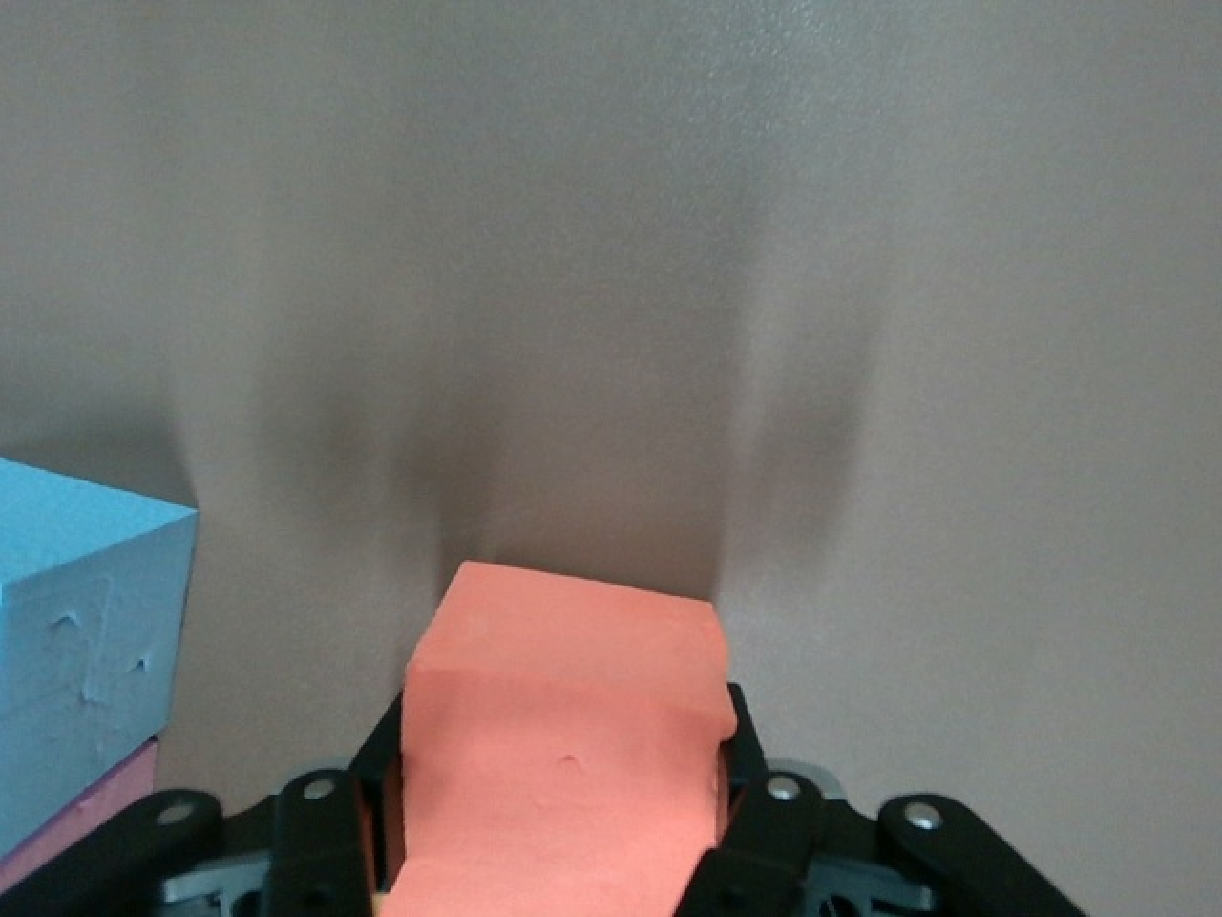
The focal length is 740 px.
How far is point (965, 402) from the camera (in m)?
0.174
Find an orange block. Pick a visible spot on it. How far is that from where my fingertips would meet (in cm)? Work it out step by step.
Where the fingertips would meet: pixel (570, 746), depth ≈ 16.4 cm
Orange block: pixel (566, 738), depth ≈ 12.6 cm
Forward = object depth − fingertip depth = 12.6 − 16.4 = -3.8 cm
Right of the fingertips ≈ 0.2 cm
Down from the fingertips ≈ -1.6 cm
Distance = √(forward² + right² + down²) = √((-3.8)² + 0.2² + (-1.6)²) = 4.1 cm
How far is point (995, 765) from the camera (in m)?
0.189
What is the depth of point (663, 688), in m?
0.129
